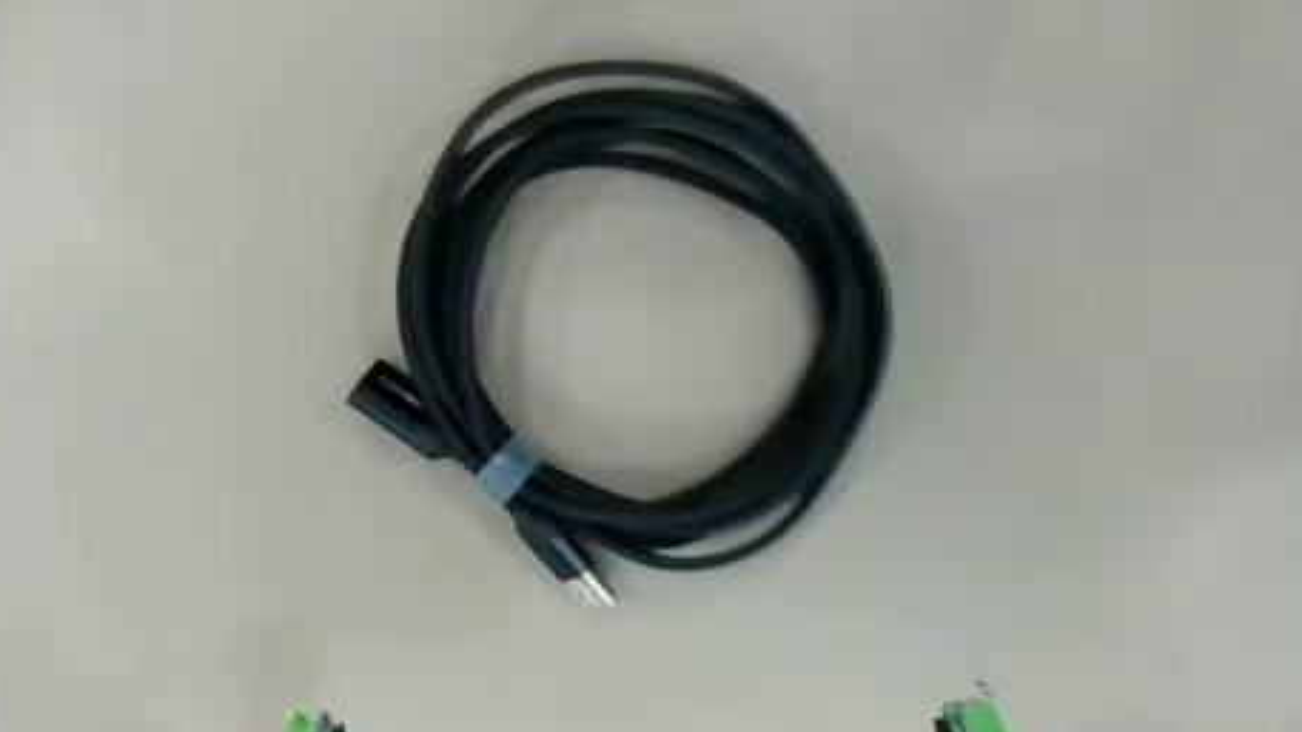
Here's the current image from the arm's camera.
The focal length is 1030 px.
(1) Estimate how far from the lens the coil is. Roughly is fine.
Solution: 29 cm.
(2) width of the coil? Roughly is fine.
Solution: 14 cm.
